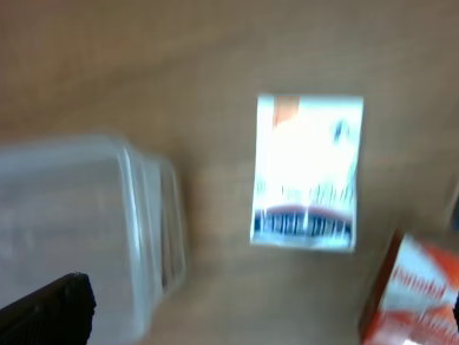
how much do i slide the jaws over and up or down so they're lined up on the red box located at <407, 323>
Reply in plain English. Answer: I'd say 0.098 metres to the right and 0.151 metres down.
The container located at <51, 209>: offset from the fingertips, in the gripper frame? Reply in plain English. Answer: The TCP reaches the container located at <51, 209> after a tool-frame translation of 0.205 metres to the left, 0.122 metres down and 0.229 metres forward.
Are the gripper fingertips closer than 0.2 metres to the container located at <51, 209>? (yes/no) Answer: no
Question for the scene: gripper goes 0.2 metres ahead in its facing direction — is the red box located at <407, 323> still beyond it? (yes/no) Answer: no
